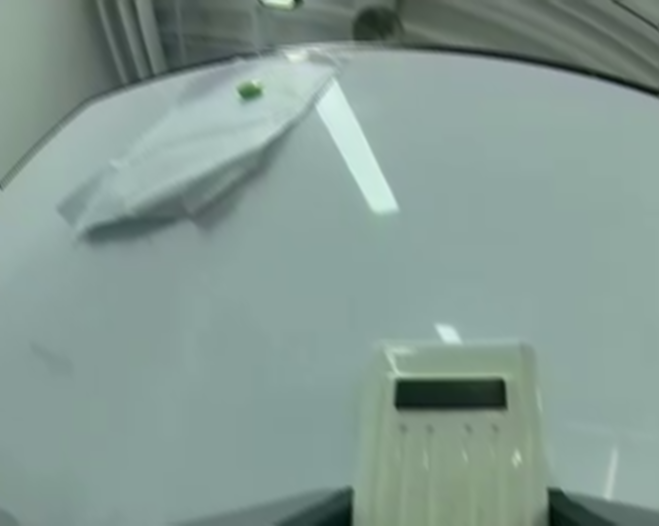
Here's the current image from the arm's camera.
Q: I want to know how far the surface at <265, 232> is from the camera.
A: about 20.2cm
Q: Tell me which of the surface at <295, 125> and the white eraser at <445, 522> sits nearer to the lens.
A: the white eraser at <445, 522>
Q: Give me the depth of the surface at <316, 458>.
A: about 11.1cm
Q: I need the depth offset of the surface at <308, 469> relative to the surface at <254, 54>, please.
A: about -39.8cm
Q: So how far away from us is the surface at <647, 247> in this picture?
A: about 12.3cm
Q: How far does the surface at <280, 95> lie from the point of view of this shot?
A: about 34.5cm
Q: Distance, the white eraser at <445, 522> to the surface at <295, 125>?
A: about 29.5cm
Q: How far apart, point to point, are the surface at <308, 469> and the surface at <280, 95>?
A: about 34.3cm
